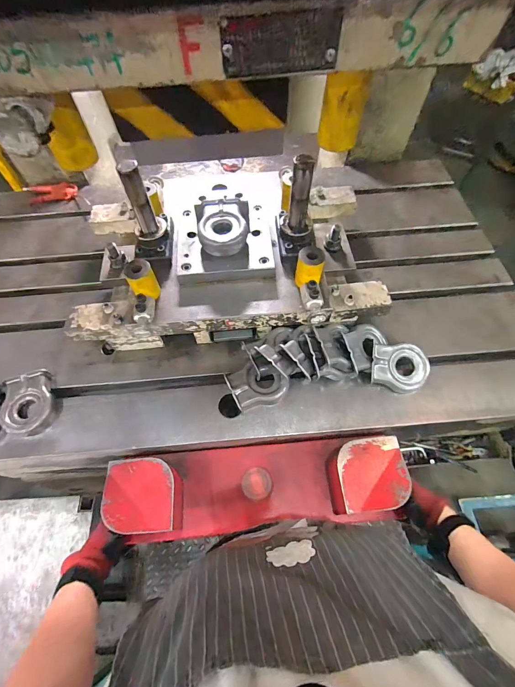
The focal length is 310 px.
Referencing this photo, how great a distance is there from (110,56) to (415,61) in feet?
0.866

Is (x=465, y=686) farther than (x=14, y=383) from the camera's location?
No

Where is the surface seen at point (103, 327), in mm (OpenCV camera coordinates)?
(-310, -30, 619)

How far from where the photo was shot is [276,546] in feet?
0.934

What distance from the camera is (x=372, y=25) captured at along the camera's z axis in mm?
263

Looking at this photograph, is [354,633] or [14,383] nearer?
[354,633]

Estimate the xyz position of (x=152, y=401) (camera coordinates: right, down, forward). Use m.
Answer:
(-0.215, 0.120, 0.628)

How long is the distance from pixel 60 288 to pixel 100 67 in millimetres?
619

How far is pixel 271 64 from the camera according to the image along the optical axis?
279 mm

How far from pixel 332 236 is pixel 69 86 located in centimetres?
54.4

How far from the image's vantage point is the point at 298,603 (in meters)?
0.220

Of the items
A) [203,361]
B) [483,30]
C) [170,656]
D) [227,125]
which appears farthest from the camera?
[203,361]

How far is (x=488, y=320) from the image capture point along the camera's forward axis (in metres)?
0.725

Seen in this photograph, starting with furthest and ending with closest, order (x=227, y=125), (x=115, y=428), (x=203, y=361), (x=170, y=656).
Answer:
(x=203, y=361) → (x=115, y=428) → (x=227, y=125) → (x=170, y=656)

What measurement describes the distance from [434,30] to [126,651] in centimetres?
53.7

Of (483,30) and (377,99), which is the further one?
(377,99)

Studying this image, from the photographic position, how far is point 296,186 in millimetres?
581

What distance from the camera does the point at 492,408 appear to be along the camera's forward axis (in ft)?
2.087

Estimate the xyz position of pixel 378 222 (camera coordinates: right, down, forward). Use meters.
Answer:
(0.339, -0.337, 0.889)

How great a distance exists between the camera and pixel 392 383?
0.624m

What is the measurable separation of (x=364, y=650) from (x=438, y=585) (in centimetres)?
7.6

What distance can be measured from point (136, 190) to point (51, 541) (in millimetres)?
924

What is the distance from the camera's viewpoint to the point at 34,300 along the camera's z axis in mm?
763
